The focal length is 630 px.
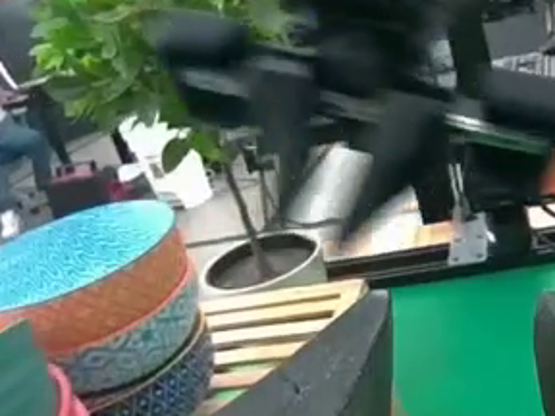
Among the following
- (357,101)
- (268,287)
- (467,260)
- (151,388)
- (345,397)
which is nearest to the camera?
(345,397)

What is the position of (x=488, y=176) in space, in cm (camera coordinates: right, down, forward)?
(10.0, -1.5, 28.4)

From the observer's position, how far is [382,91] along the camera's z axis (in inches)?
10.77

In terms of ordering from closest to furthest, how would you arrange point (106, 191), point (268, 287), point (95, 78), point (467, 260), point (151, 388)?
point (151, 388), point (95, 78), point (268, 287), point (467, 260), point (106, 191)

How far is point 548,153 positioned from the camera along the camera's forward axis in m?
0.254

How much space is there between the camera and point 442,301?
29.51 inches

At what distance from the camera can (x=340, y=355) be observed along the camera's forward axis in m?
0.079

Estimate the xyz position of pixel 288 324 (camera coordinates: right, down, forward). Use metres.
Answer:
(0.010, 0.090, 0.490)

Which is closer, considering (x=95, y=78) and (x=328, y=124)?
(x=328, y=124)

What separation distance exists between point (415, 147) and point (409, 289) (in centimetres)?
57.2

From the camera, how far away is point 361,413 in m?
0.074

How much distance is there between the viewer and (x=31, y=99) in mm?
4581

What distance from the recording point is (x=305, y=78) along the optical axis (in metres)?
0.280

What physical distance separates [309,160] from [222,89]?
0.057 m

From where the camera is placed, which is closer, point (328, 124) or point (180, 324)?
point (328, 124)

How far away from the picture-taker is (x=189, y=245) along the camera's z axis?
3.650 m

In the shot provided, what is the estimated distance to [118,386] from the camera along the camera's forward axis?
349mm

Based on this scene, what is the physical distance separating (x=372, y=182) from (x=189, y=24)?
11.8cm

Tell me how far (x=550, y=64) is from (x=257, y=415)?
1530 millimetres

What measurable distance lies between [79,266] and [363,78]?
180 mm

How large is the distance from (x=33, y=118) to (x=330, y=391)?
4.863m

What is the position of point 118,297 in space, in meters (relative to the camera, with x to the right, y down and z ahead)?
(-0.077, 0.045, 0.337)

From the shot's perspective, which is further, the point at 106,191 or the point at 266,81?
the point at 106,191
